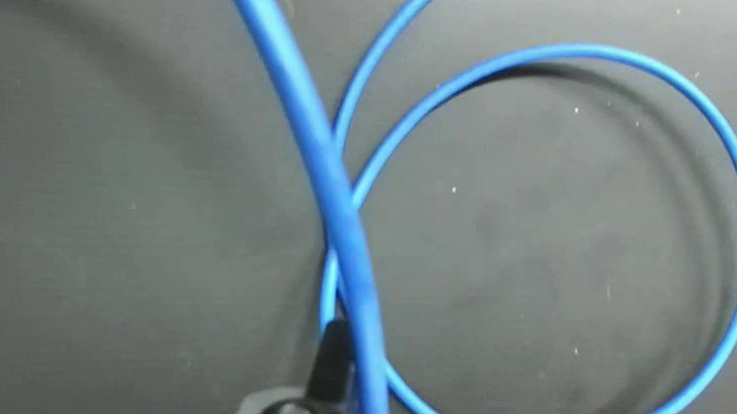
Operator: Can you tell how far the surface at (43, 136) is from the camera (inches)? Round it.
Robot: Estimated at 11 in.
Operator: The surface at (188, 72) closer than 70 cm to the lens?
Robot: yes
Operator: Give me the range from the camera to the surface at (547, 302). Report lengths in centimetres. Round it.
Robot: Depth: 31 cm.
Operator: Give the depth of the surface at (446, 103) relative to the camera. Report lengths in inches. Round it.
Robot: About 12 in from the camera.
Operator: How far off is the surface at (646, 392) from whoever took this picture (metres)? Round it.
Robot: 0.31 m.
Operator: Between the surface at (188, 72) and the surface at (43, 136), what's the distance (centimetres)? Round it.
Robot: I'd say 6 cm.
